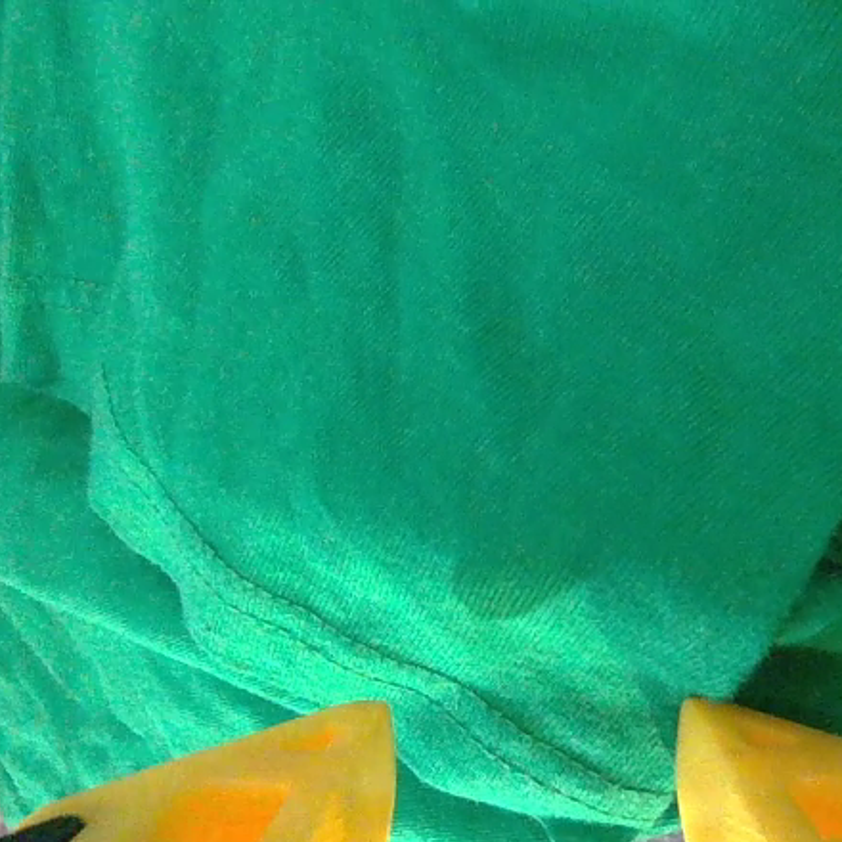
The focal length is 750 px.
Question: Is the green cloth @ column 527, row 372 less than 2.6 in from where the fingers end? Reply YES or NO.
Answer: YES

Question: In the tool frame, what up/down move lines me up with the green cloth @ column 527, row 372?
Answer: 1.7 in up

